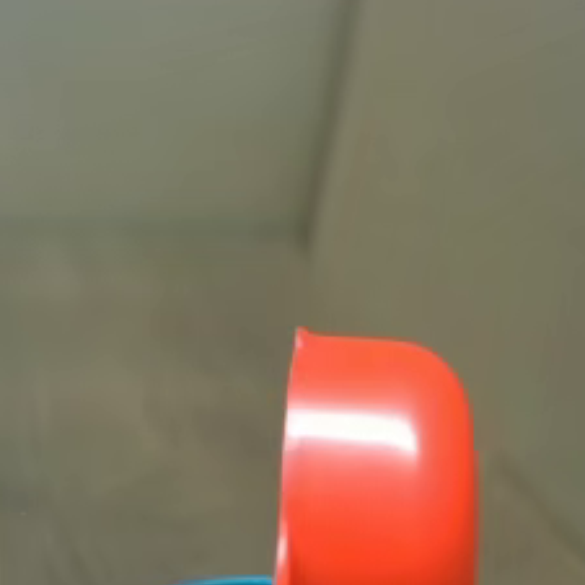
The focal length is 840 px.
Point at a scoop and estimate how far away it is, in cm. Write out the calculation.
Position in the image: (384, 513)
Edge pixels: (279, 541), (477, 558)
Span in pixels = √((477 - 279)² + (558 - 541)²) = 199 px
True span ≈ 3.0 cm
Distance from the camera = focal length × true span / span in pixels = 840 × 3.0 / 199 = 12.7 cm
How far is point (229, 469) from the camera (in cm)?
58.4
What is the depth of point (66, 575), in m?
0.468
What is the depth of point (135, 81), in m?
0.897
